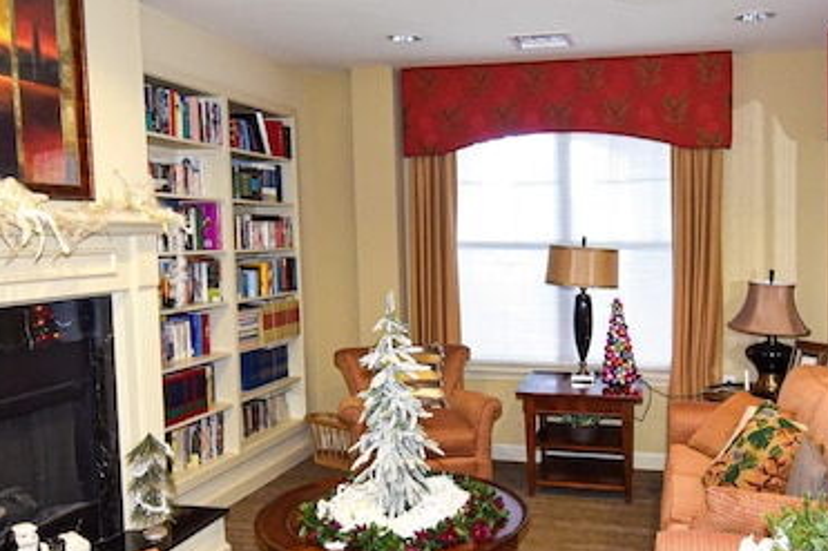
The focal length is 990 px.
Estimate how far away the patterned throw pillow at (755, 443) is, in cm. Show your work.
Edge pixels: (772, 404), (741, 489)
Real span ≈ 29.5 cm
Span in the image = √((772 − 741)² + (489 − 404)²) = 90 px
Depth = focal length × real span ÷ span in the image = 990 × 29.5 ÷ 90 = 324.5 cm
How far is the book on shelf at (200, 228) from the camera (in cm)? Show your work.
Edge pixels: (197, 201), (197, 250)
Real span ≈ 26.2 cm
Span in the image = 250 − 201 = 49 px
Depth = focal length × real span ÷ span in the image = 990 × 26.2 ÷ 49 = 529.3 cm
